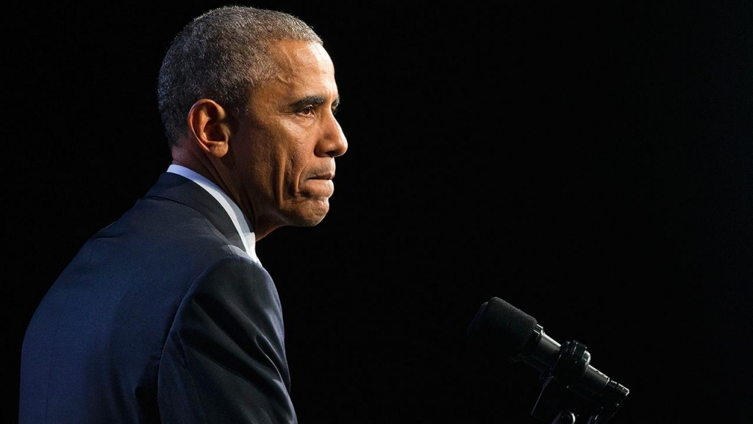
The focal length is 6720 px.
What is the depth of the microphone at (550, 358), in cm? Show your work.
Opposite edges: (486, 301), (608, 423)
True size across the line of sight ≈ 17.7 cm
Size in the image = √((608 − 486)² + (423 − 301)²) = 173 px
Distance from the camera = focal length × true size ÷ size in the image = 6720 × 17.7 ÷ 173 = 687.5 cm
